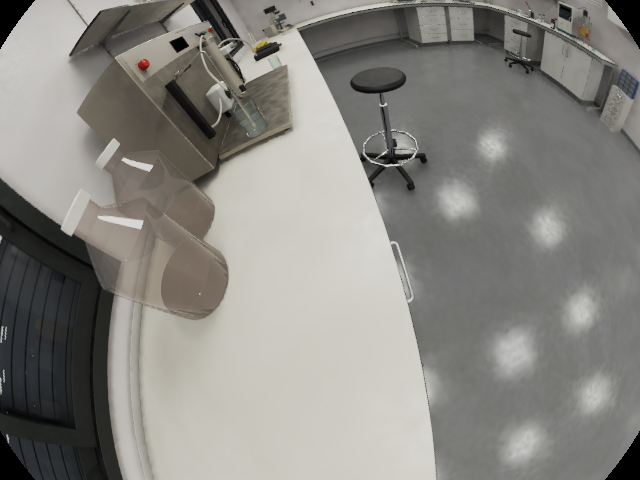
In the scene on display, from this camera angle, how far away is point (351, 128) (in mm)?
2008

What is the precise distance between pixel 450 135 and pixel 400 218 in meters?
0.998

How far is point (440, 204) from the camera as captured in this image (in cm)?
135.3

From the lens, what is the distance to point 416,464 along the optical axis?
20.7cm

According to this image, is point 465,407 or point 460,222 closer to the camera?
point 465,407

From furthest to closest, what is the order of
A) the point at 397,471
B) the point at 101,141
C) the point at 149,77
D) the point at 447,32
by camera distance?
the point at 447,32 → the point at 101,141 → the point at 149,77 → the point at 397,471

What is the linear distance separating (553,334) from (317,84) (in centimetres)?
186.5

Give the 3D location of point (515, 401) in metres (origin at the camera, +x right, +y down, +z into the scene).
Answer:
(1.066, 0.881, 0.654)

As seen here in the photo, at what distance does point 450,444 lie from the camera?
0.689m

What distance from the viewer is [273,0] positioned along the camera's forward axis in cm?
222.0

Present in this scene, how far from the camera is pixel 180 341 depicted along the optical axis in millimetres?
463

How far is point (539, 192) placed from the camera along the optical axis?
1.087 metres

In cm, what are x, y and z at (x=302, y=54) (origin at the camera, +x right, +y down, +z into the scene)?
(-12.6, -133.2, 122.4)

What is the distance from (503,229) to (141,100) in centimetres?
187.2

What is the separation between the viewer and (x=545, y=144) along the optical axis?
1.196 meters

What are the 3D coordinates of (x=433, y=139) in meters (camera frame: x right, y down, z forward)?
(0.973, -0.861, 1.623)

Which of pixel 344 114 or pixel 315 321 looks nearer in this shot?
pixel 315 321

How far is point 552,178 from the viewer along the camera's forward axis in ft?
3.511

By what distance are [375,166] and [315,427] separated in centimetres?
171.9

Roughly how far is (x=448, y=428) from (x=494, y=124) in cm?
242.8

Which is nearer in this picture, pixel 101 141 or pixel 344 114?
pixel 101 141

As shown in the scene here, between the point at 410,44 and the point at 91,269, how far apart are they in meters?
4.941

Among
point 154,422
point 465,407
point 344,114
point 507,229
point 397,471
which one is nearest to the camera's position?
point 397,471
